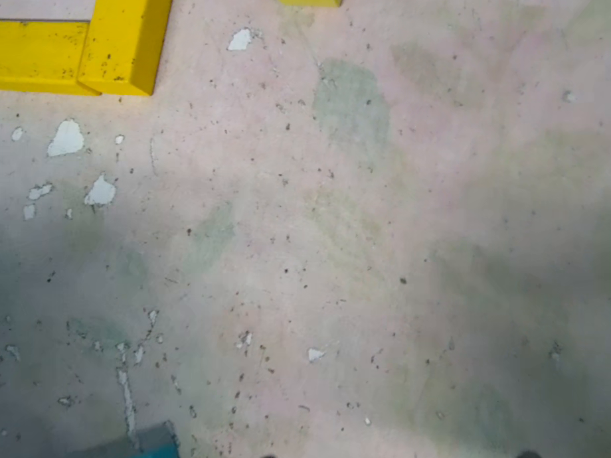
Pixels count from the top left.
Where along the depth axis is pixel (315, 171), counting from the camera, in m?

0.195 meters

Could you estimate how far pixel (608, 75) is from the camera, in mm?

152 millimeters

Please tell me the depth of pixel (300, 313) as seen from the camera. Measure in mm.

189 millimeters

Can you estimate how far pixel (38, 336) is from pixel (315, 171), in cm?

15.3 centimeters

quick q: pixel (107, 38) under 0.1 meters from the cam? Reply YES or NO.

NO

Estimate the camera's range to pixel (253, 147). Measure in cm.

20.8 centimeters

